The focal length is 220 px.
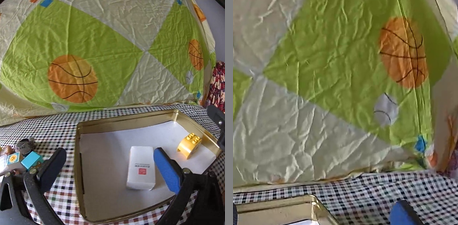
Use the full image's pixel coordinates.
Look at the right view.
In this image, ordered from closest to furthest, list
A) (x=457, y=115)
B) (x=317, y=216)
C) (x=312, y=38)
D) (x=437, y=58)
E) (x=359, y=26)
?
(x=317, y=216)
(x=312, y=38)
(x=359, y=26)
(x=437, y=58)
(x=457, y=115)

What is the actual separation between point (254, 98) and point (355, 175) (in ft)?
0.810

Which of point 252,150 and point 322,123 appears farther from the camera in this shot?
point 322,123

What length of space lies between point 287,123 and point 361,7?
10.81 inches

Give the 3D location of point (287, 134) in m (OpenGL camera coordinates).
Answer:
(-0.100, -0.037, -0.369)

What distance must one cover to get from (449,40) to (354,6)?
313mm

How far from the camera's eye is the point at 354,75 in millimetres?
414

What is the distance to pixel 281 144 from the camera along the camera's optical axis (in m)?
0.366

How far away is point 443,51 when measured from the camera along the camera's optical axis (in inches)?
21.38

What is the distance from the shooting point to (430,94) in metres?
0.480

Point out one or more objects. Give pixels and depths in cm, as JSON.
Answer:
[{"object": "tray", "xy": [275, 205], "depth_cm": 26.0}]

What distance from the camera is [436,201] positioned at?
338mm

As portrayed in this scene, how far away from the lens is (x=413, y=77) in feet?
1.517

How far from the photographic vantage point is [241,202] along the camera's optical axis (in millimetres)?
327

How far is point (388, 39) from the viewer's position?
0.440 meters

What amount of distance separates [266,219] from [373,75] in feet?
1.053

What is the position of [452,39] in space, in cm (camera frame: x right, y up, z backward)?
(30.8, 21.4, -54.7)

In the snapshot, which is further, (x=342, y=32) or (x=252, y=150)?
(x=342, y=32)
